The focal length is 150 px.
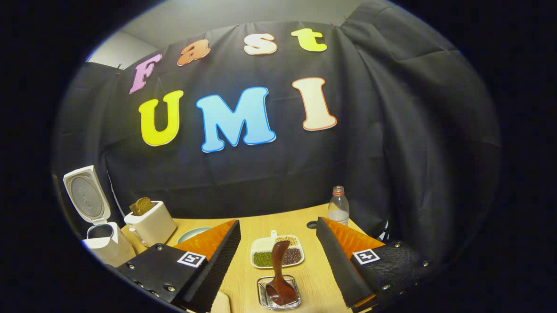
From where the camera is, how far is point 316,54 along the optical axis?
0.661m

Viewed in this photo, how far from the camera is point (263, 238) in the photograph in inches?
16.50

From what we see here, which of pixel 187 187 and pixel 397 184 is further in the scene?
pixel 187 187

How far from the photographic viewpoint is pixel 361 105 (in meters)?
0.625

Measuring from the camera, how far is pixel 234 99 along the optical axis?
2.061ft

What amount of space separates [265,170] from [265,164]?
1.20 inches

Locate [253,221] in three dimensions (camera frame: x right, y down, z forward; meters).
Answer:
(-0.100, 0.295, 0.549)

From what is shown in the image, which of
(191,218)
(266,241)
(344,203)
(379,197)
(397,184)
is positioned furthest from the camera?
(191,218)

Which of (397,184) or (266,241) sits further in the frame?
(397,184)

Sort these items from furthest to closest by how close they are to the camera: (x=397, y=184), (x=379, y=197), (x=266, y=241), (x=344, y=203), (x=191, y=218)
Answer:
(x=191, y=218) > (x=379, y=197) > (x=397, y=184) > (x=266, y=241) > (x=344, y=203)

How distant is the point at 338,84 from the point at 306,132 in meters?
0.361

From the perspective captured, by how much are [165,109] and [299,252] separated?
2.907 feet

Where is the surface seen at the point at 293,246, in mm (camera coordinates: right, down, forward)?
(42, 292, 359)

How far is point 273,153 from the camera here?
656 mm

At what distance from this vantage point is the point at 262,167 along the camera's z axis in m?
0.656

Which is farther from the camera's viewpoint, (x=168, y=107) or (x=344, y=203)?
(x=168, y=107)

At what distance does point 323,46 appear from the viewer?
67.5cm

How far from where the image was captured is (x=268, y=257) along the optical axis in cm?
32.8

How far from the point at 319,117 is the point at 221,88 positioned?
49.1cm

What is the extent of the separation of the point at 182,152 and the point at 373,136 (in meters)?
0.893

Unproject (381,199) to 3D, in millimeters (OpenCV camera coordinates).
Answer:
(472, 223, 551)

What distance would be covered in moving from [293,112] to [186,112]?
512mm

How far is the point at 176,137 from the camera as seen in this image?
0.604 meters
